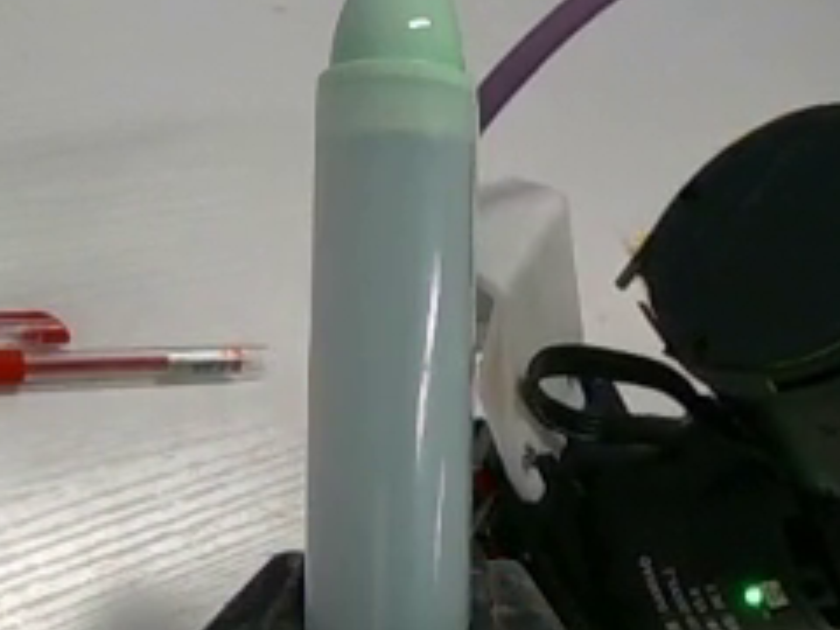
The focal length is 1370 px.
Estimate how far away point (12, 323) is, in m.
0.420
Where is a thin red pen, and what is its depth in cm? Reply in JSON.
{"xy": [40, 372], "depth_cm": 42.0}
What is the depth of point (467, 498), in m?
0.121
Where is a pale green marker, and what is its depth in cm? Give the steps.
Position in the image: (390, 379)
Endpoints: (310, 427), (471, 429)
Size in the image = √((471 - 310)² + (429 - 427)²) = 161 px
True size ≈ 1.4 cm
Depth = focal length · true size / size in the image = 1370 · 1.4 / 161 = 11.9 cm
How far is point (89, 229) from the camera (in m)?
0.454
